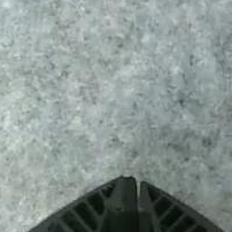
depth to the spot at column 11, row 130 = 5.6 in
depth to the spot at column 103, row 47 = 5.5 in
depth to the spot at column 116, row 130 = 5.4 in
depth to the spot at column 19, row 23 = 5.7 in
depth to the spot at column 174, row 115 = 5.4 in
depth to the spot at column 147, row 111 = 5.4 in
